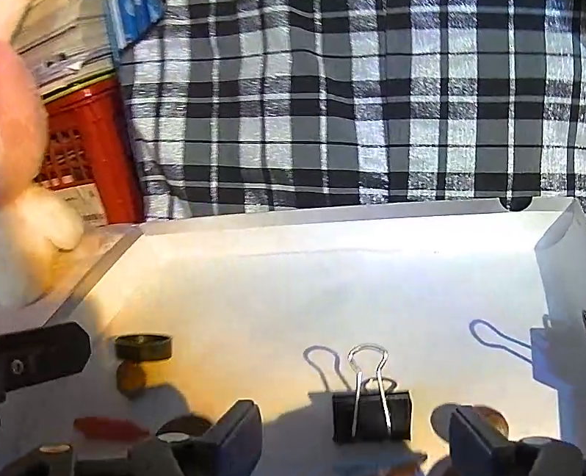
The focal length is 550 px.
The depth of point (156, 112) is 39 cm.
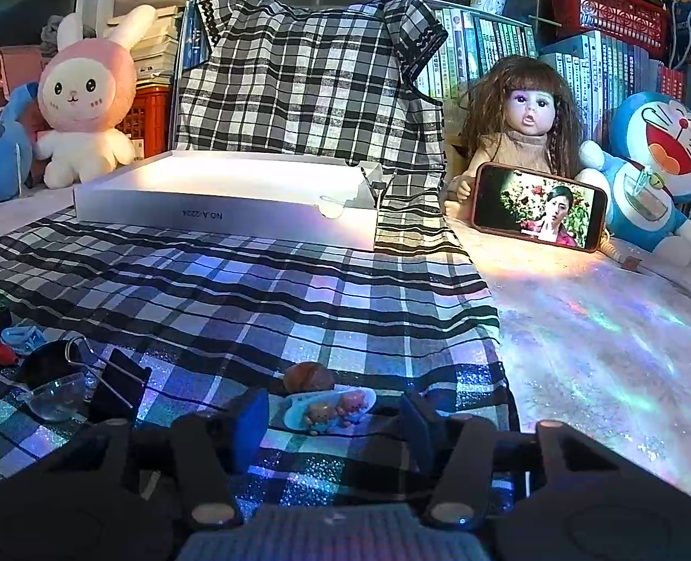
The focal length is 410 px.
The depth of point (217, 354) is 19 cm.
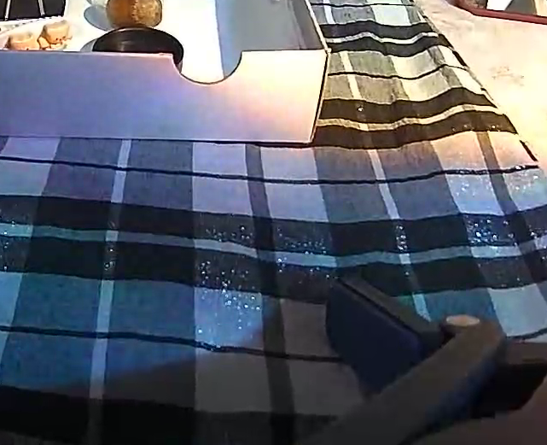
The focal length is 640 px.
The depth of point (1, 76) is 17 cm.
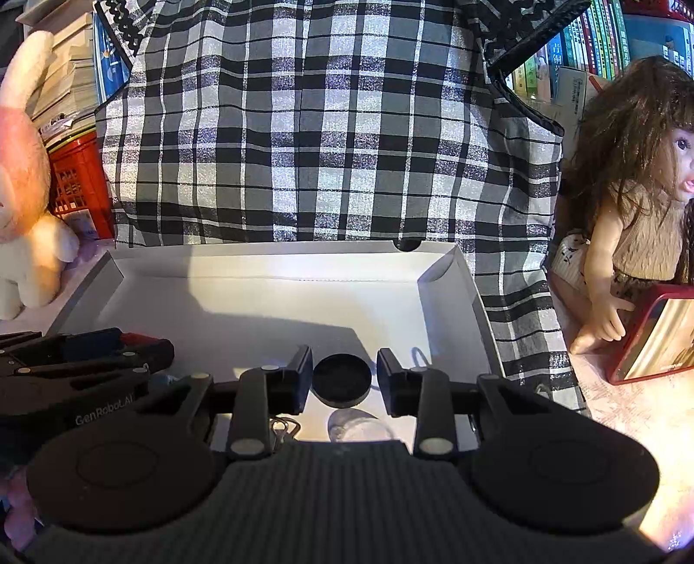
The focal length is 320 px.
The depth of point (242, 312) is 22 cm.
